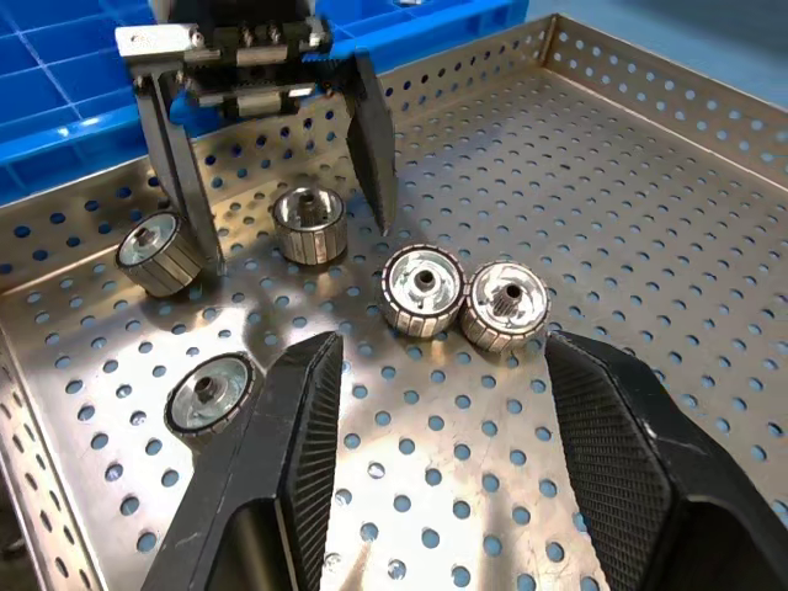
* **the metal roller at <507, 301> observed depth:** 205 millimeters
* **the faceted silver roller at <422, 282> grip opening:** 35 millimeters
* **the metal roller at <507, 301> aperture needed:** 36 millimeters
